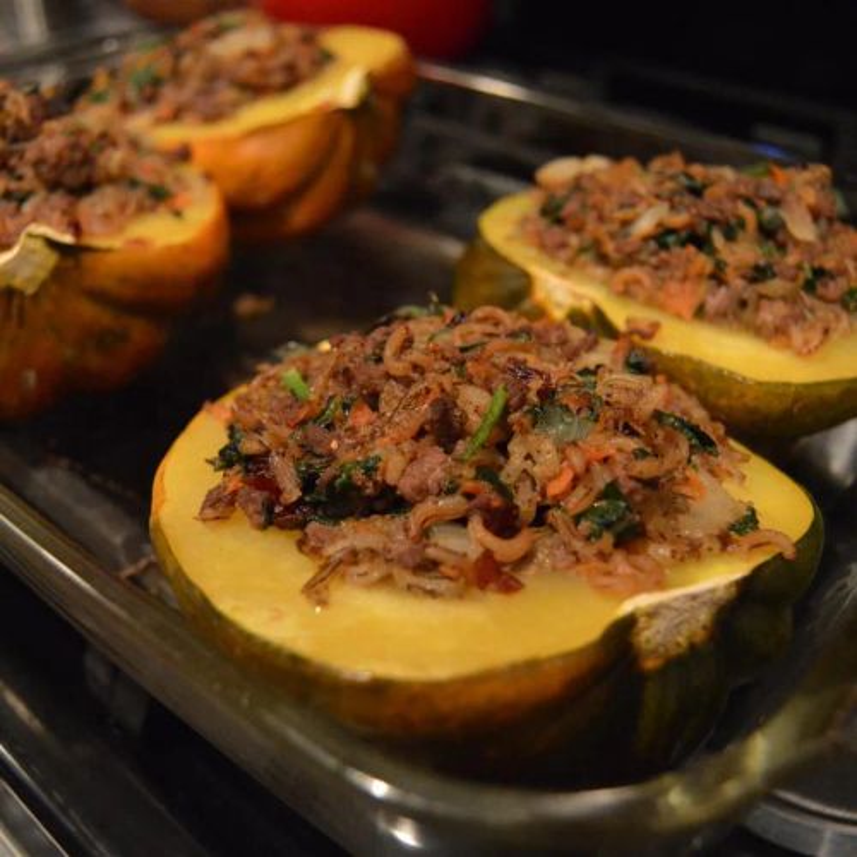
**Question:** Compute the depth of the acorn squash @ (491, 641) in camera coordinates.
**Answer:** 0.303 metres

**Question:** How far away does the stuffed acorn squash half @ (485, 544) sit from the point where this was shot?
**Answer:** 0.313 metres

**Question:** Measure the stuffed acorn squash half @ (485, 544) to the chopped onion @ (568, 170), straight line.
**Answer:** 0.180 metres

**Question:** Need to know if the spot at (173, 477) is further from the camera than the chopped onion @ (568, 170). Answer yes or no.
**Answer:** no

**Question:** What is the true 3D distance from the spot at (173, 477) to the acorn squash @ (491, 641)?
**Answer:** 0.085 metres

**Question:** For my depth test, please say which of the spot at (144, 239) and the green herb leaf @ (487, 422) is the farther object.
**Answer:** the spot at (144, 239)

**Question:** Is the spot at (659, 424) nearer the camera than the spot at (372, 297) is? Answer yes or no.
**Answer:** yes

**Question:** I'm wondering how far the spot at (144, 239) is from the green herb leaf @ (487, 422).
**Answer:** 0.149 metres

